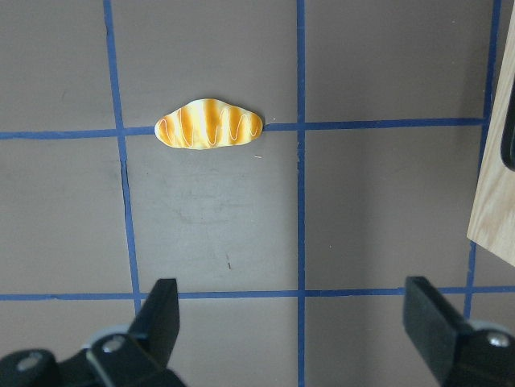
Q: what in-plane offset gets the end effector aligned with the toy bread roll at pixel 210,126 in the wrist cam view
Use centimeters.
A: Move the gripper 8.6 cm left and 5.5 cm up.
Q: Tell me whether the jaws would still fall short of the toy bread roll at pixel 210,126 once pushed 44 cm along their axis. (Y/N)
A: N
